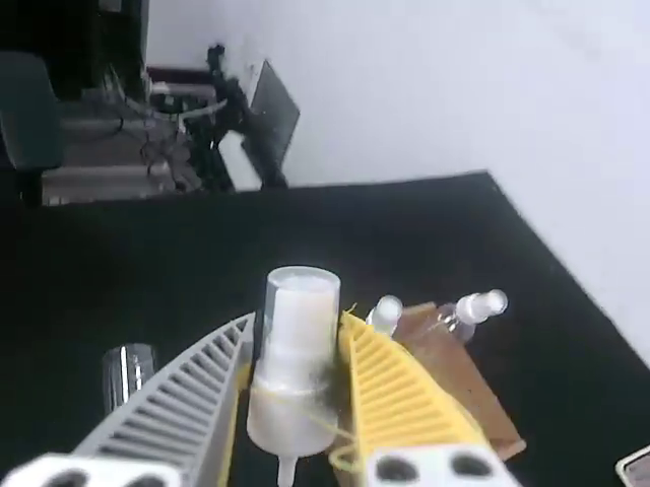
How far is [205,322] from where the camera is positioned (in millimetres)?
443

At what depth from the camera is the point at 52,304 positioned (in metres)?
0.411

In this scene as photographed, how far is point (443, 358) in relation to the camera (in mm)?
453

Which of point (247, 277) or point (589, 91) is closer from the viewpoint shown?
point (247, 277)

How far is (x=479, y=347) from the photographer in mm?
521

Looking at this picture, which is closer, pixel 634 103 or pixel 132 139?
pixel 634 103

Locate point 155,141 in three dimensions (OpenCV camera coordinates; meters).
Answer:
(-0.577, -0.351, 1.703)

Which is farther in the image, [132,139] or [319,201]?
[132,139]

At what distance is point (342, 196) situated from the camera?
2.027ft

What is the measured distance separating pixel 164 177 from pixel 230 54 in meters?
0.510

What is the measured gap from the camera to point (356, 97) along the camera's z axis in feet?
3.397

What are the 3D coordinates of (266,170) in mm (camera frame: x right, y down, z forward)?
(-152, -217, 1514)

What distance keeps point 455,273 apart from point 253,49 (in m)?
1.183

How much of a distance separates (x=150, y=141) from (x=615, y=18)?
149.6cm

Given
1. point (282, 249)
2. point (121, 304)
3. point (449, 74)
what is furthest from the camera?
point (449, 74)

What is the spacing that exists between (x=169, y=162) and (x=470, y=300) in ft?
4.784

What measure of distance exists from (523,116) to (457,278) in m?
0.279

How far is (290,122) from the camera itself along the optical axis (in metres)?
1.338

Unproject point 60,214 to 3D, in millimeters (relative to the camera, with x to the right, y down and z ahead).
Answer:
(-256, -23, 471)

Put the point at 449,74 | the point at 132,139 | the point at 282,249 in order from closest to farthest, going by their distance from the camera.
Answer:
the point at 282,249, the point at 449,74, the point at 132,139

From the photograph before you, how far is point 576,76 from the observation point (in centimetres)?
60.2

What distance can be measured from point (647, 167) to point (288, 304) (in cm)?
59.7

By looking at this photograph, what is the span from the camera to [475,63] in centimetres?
73.8
